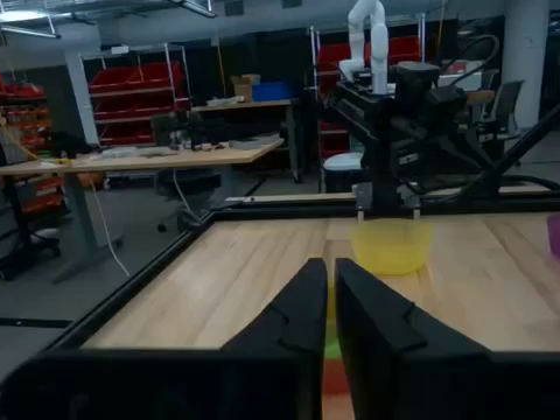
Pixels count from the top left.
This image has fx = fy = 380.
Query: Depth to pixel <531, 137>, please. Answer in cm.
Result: Somewhere near 65.9 centimetres.
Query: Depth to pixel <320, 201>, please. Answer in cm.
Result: Somewhere near 83.3 centimetres.
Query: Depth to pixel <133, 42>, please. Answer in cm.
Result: Somewhere near 508.5 centimetres.
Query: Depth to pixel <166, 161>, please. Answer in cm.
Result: Somewhere near 224.1 centimetres.
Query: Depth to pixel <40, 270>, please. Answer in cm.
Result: Somewhere near 290.0 centimetres.
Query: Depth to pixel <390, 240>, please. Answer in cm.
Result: Somewhere near 60.3 centimetres.
